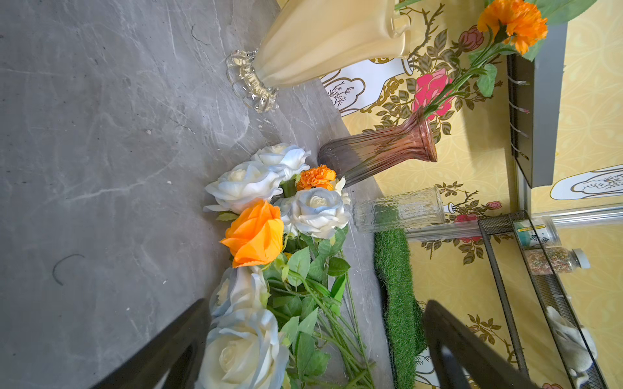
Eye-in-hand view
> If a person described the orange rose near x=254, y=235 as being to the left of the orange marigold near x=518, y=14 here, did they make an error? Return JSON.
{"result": "no"}
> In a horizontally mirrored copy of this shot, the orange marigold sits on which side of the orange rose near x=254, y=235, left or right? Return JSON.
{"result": "left"}
